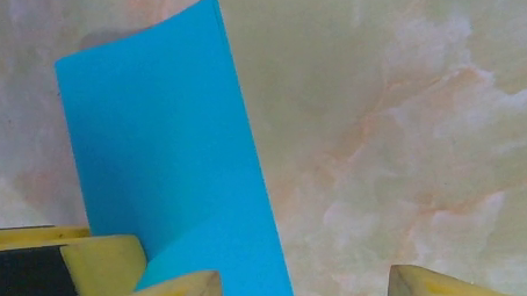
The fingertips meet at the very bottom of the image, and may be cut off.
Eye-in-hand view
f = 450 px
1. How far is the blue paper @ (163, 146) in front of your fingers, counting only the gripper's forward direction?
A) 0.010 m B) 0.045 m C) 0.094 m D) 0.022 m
C
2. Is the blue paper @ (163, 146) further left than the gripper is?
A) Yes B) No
A
